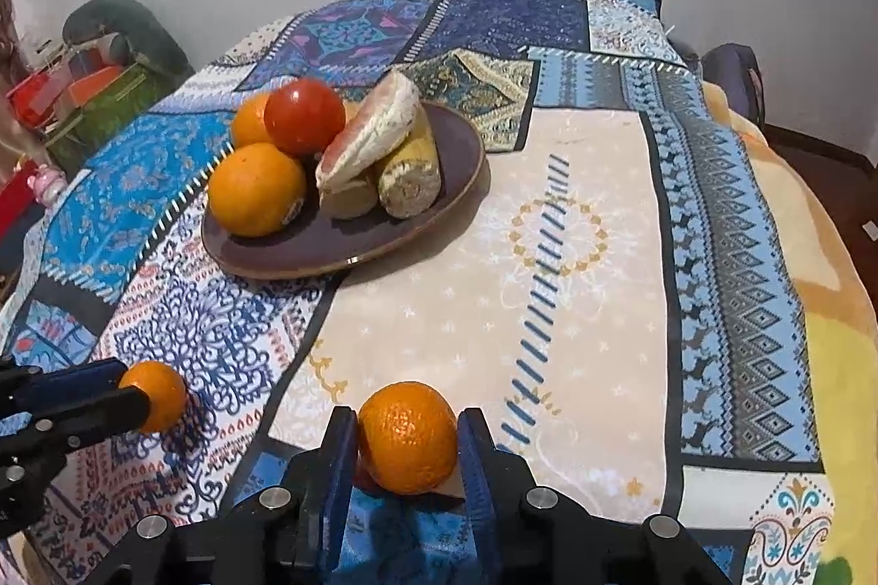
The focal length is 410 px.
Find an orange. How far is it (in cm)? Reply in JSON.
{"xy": [406, 422], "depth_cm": 12.1}
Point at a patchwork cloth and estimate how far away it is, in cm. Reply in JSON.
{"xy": [653, 317], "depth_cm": 17.0}
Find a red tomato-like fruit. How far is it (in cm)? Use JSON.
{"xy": [306, 111], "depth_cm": 21.1}
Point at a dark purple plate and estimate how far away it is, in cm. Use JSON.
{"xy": [317, 242], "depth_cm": 23.7}
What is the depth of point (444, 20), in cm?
43.6
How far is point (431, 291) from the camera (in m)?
0.203
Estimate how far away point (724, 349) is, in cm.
15.0
